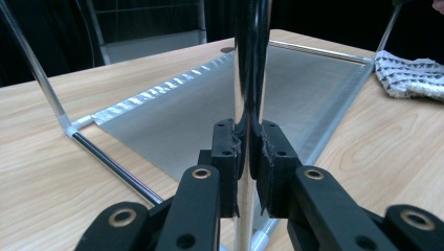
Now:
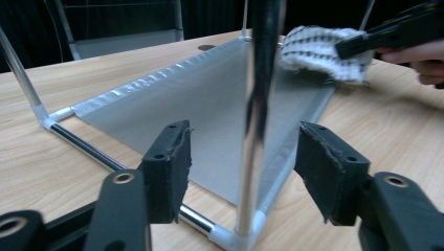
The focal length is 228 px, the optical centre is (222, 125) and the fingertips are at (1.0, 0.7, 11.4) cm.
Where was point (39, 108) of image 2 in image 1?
[62, 117]
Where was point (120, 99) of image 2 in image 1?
[137, 108]
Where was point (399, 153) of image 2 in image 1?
[424, 159]
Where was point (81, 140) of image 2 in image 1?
[97, 149]
